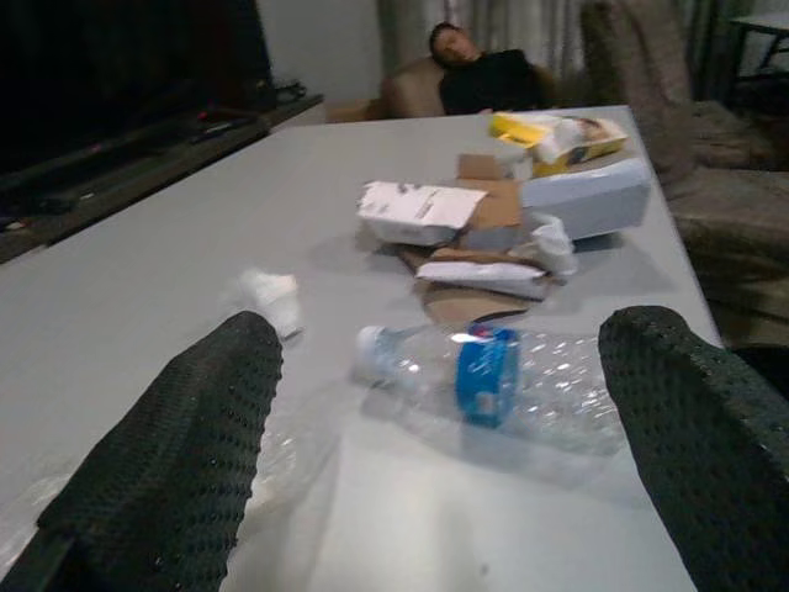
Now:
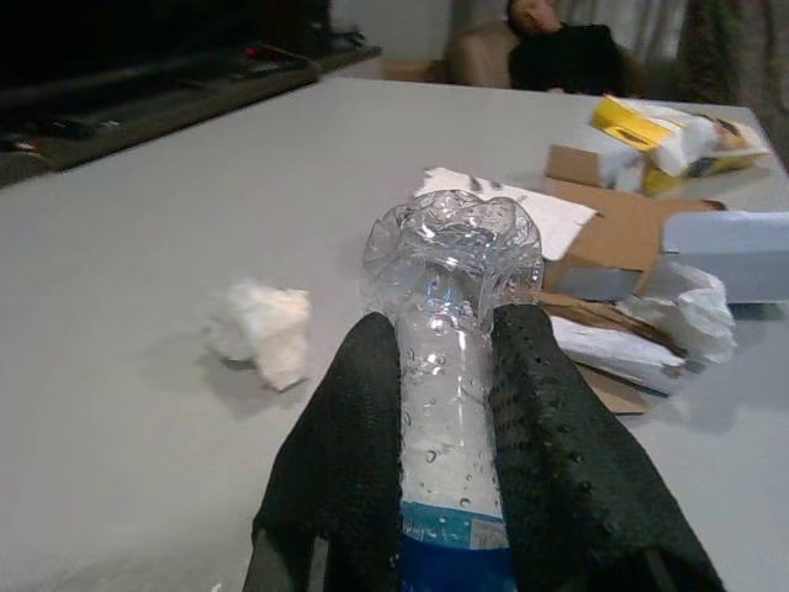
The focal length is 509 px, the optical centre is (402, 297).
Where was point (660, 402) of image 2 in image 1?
[536, 305]
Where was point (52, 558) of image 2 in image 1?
hidden
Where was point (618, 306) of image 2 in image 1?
[510, 252]
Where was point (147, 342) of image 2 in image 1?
[181, 330]
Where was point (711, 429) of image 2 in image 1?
[571, 315]
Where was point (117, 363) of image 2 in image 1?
[164, 345]
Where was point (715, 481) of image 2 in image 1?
[570, 340]
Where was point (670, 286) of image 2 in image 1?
[530, 228]
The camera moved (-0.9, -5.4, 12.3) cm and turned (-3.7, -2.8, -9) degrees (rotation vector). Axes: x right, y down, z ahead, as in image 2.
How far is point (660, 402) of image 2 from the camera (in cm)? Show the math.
Same point in image 1: (536, 305)
Lens distortion: small
Without the rotation = (536, 305) rotated by (3.7, 2.8, 9) degrees = (562, 295)
Shift in y = 295 - 402 = -107 px
Pixels from centre = 295 - 297 = -2 px
Depth = (focal length × move down - pixels from centre × move ahead) / shift = (509 × (-5.4) - (-2) × 12.3) / (-107) = (-2748.6 - (-24.6)) / (-107) = -2724 / (-107) = 25.5 cm
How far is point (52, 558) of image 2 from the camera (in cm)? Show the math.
Same point in image 1: hidden, so can't triangulate
Estimated depth ≈ 19.3 cm
